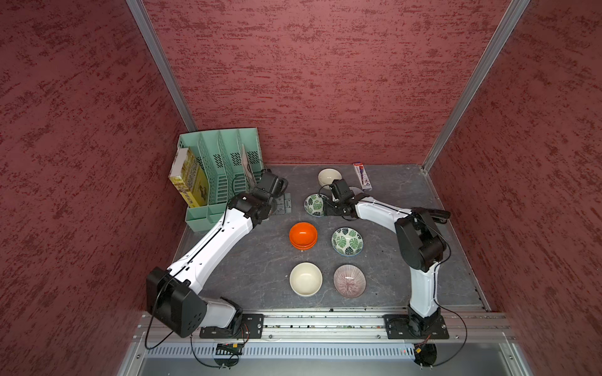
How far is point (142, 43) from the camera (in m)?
0.773
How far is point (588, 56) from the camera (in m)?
0.551
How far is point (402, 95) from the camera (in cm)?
96.1
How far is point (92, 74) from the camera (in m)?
0.590
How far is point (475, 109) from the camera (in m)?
0.916
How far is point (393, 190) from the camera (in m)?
1.135
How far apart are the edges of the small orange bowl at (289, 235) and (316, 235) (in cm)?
11.2
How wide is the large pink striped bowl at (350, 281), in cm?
11.6
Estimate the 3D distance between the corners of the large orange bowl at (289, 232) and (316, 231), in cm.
11.0
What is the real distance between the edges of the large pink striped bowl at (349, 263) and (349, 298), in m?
0.118
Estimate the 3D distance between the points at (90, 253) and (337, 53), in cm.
96.6
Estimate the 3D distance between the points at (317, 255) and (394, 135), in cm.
69.5
